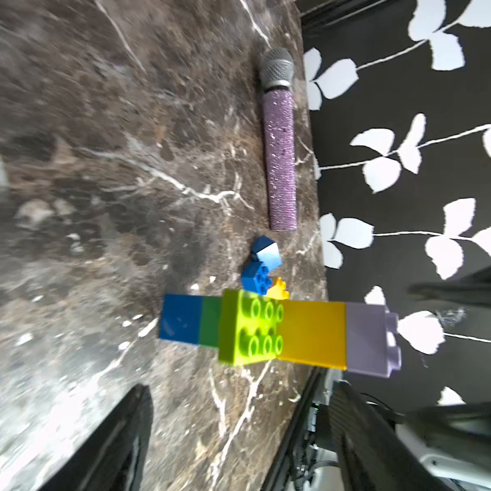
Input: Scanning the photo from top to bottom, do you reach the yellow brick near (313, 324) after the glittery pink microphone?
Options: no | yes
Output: yes
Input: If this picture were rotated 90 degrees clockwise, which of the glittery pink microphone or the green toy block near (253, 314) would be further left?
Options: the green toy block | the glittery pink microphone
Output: the green toy block
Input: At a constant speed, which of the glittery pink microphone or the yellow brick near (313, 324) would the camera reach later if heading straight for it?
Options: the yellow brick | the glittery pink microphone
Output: the glittery pink microphone
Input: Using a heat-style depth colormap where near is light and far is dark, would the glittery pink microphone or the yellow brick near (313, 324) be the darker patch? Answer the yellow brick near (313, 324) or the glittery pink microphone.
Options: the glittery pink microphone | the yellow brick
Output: the glittery pink microphone
